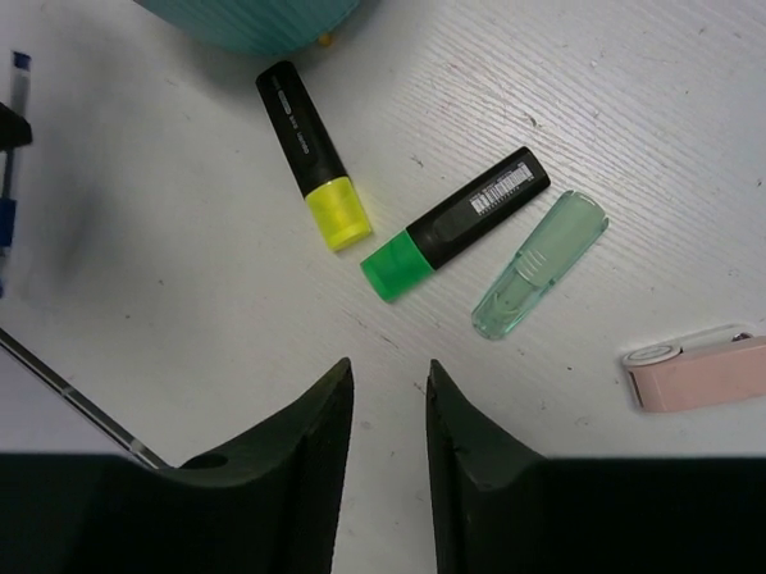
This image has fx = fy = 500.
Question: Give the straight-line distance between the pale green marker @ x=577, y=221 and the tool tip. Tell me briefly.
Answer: About 14.0 cm.

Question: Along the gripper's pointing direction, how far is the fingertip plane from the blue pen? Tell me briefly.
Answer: 22.9 cm along the approach axis.

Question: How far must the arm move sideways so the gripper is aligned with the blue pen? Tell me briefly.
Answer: From here, 25.0 cm left.

